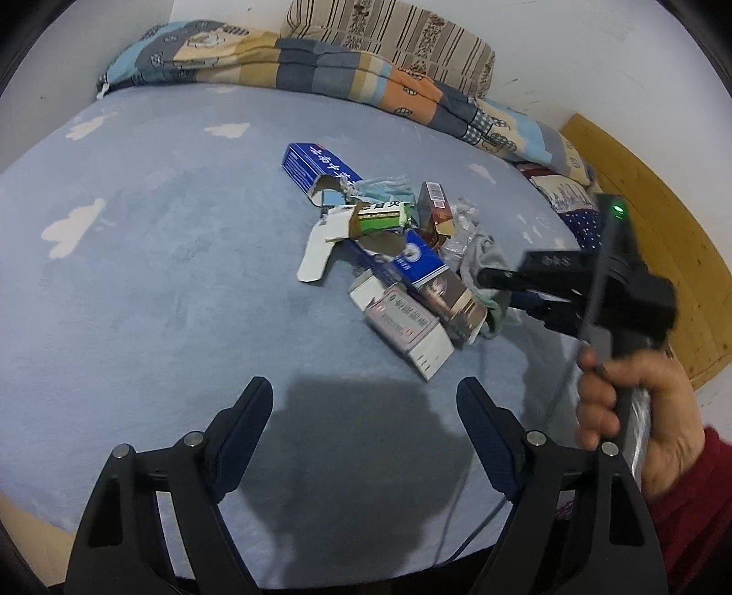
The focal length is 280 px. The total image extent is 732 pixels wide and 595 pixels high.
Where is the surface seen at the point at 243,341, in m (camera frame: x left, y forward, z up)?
(0.085, 0.182, -0.026)

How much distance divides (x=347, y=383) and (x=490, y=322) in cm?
15.8

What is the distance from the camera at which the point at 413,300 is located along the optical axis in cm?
20.7

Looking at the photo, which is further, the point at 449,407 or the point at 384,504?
the point at 449,407

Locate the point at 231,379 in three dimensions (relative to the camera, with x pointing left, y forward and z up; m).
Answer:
(0.087, 0.165, -0.049)

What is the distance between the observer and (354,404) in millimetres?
185

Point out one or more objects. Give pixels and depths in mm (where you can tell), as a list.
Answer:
- torn blue box (316, 171): 284 mm
- folded patchwork quilt (320, 63)
- blue-and-white carton (419, 261): 201 mm
- red-brown box (435, 206): 274 mm
- pink-white box (403, 330): 199 mm
- green packet (382, 214): 205 mm

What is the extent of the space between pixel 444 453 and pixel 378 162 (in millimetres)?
426

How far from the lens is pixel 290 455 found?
15.2 centimetres

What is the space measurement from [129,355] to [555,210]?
1022mm

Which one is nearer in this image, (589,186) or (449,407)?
(449,407)

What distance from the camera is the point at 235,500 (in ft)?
0.413

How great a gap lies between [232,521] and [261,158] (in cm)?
39.6

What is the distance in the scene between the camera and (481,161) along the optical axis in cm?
69.3

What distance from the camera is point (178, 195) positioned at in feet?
0.788

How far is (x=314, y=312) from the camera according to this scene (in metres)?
0.217

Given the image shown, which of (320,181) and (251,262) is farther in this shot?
(320,181)

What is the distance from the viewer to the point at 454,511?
0.527 ft
